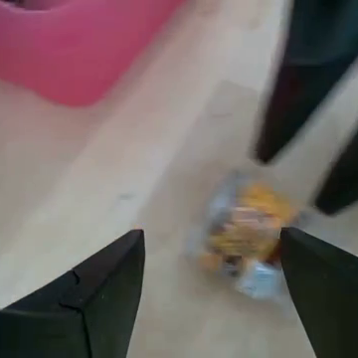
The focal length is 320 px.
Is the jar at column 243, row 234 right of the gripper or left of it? Measured against the claw, the jar at column 243, row 234 lies right.
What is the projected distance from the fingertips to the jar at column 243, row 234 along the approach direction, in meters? Projected onto the approach axis, the distance from the fingertips to the jar at column 243, row 234 comes to 0.007 meters.
